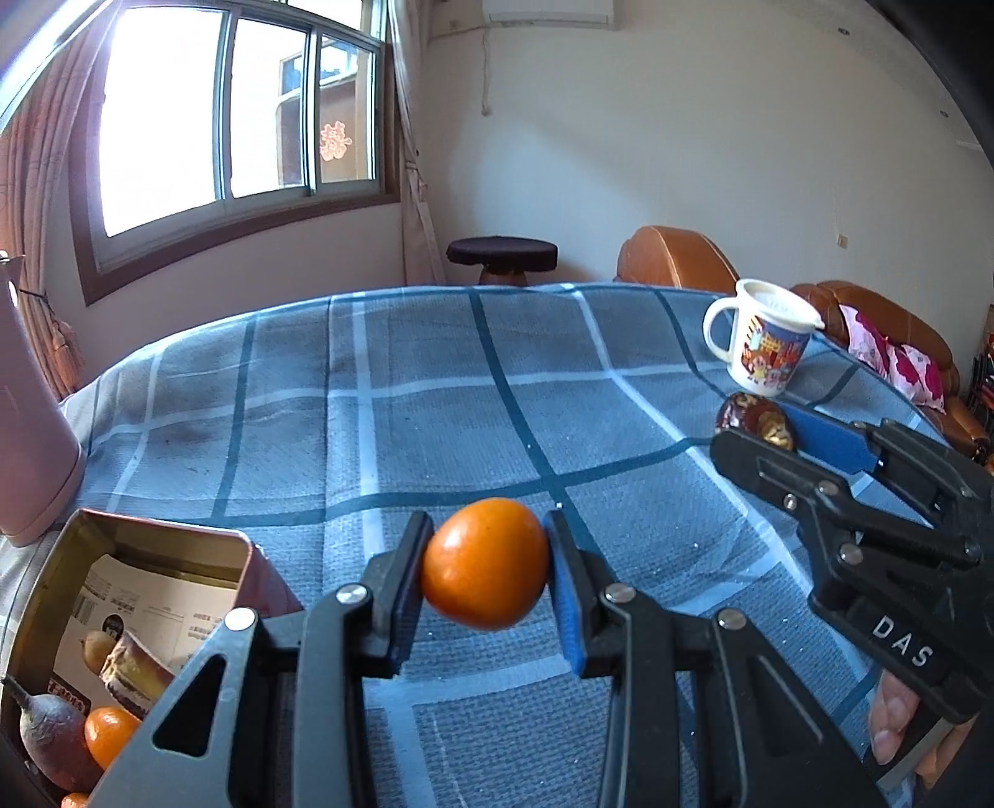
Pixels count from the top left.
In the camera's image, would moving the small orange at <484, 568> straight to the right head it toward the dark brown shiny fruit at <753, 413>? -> Yes.
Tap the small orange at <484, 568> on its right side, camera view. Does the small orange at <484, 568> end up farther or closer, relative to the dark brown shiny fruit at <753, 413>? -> Farther.
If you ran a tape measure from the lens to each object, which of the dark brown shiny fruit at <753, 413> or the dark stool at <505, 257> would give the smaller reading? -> The dark brown shiny fruit.
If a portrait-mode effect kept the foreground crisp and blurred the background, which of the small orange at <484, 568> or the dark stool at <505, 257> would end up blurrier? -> The dark stool.
